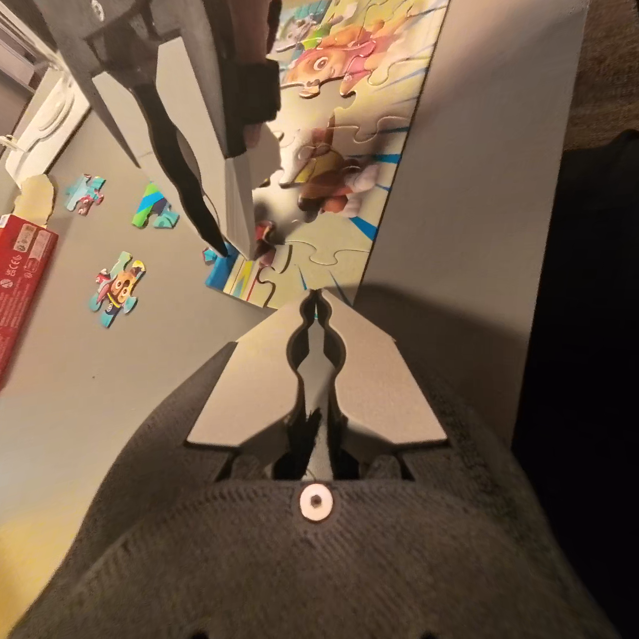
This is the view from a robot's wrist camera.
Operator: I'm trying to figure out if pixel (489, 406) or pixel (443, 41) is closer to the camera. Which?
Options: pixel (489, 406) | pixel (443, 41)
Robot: pixel (489, 406)
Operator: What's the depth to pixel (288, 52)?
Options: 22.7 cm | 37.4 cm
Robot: 22.7 cm
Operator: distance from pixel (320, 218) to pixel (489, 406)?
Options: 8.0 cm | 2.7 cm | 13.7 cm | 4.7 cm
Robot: 13.7 cm
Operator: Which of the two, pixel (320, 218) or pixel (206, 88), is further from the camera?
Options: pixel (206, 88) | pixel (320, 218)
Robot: pixel (320, 218)
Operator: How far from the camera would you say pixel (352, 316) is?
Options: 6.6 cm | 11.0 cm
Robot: 11.0 cm
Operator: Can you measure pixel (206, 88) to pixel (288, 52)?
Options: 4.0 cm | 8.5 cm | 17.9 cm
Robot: 17.9 cm
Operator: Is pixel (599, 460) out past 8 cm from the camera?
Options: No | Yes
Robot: Yes
